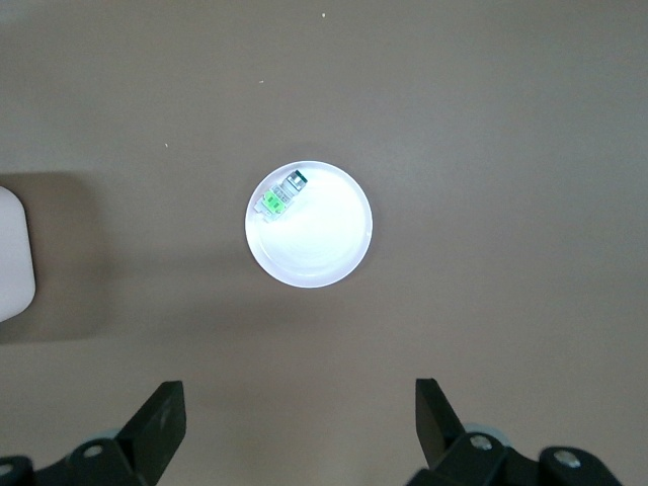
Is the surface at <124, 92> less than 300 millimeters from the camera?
nope

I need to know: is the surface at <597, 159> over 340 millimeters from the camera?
yep

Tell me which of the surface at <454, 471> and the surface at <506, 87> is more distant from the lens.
the surface at <506, 87>

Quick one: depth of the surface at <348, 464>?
approximately 626 millimeters

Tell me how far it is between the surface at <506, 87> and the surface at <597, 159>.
approximately 173 millimeters

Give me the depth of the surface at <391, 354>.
approximately 606 millimeters

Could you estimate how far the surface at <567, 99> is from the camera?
approximately 563 millimeters

